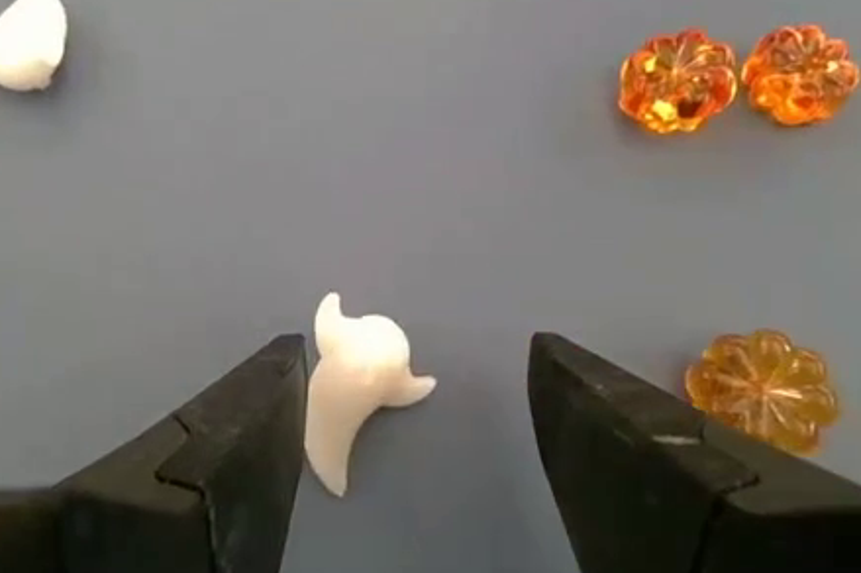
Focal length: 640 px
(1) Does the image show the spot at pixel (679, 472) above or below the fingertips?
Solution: below
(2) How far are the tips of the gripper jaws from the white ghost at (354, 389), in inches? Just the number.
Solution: 0.5
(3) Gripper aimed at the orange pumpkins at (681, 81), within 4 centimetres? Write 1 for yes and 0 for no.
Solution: 0
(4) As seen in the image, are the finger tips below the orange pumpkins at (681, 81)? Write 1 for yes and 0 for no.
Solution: 1
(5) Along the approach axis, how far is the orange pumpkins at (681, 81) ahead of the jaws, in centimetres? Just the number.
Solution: 4.5
